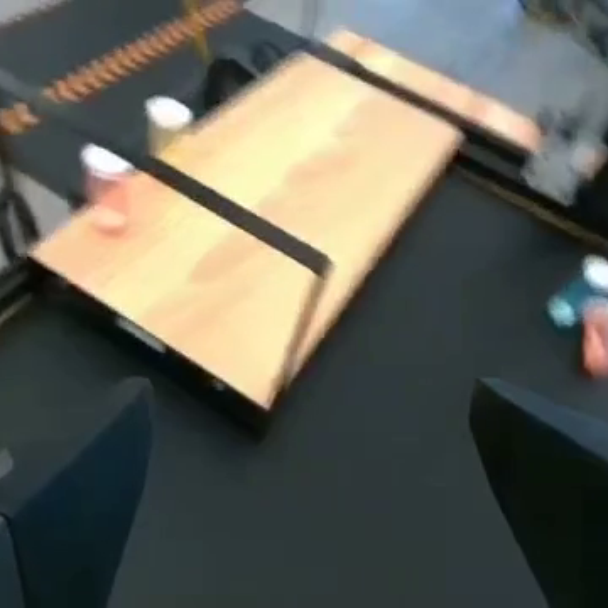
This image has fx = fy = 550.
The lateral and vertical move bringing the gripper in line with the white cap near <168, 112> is 3.1 inches left and 2.2 inches up.
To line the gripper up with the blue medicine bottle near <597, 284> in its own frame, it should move 10.5 inches right and 3.1 inches down.
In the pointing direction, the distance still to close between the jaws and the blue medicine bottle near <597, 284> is 13.1 inches.
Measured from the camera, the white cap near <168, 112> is 15.6 inches away.
